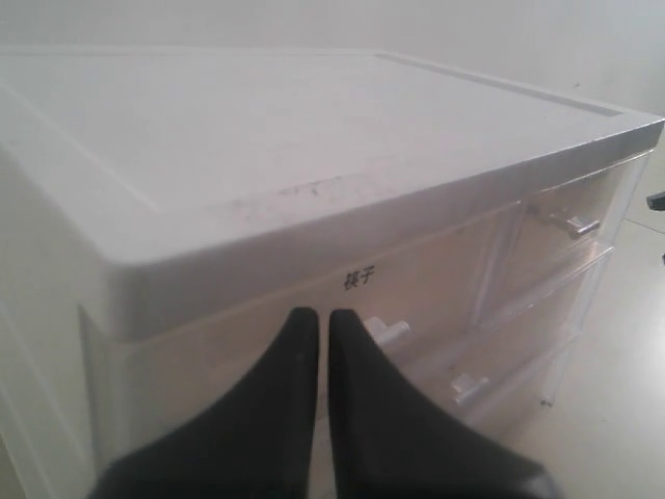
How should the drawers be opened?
Pull gently by the handle.
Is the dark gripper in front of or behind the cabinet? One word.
Front
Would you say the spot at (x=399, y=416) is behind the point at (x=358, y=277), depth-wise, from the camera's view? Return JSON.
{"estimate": false}
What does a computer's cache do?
Stores frequently used data for quick access.
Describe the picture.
A dark two-fingered gripper is in front of a pale cabinet with a flat white top, drawers with handles, and dark Chinese characters on its front.
